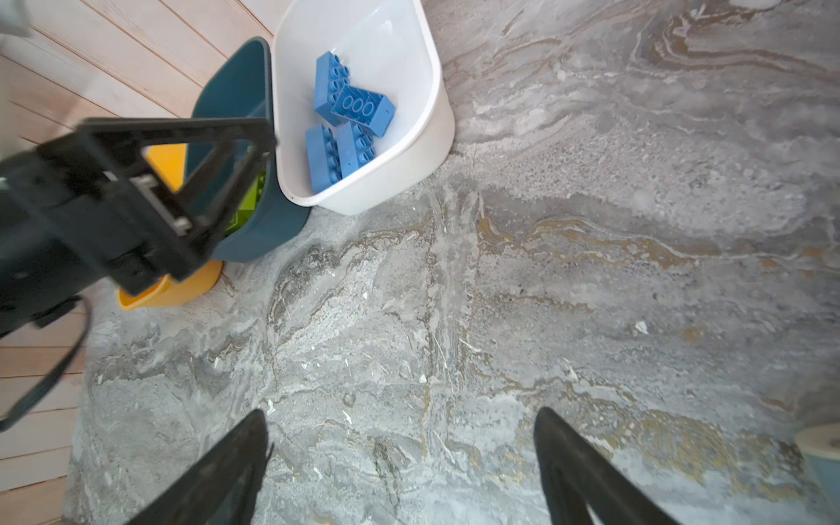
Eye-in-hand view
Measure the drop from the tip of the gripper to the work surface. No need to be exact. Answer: 13 cm
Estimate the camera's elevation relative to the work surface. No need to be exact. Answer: 22 cm
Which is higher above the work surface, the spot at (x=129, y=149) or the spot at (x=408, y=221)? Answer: the spot at (x=129, y=149)
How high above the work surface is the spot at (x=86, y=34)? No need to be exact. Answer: 17 cm
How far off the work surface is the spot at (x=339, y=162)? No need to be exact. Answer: 4 cm
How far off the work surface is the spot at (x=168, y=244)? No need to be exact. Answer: 16 cm
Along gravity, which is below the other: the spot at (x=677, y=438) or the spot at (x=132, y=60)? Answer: the spot at (x=677, y=438)
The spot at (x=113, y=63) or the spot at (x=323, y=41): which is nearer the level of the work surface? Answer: the spot at (x=323, y=41)
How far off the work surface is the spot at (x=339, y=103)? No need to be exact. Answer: 3 cm
